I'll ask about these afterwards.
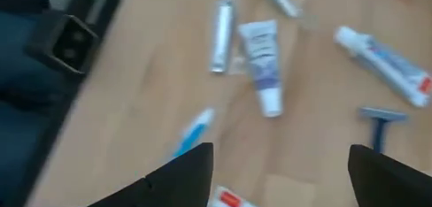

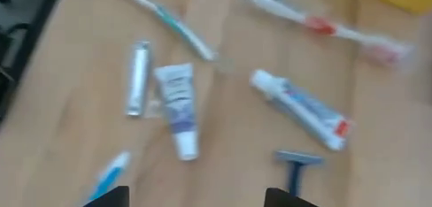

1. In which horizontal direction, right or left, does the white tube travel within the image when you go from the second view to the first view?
Right.
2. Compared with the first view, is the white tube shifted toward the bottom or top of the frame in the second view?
Bottom.
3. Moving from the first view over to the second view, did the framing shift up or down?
Up.
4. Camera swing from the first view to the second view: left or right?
Right.
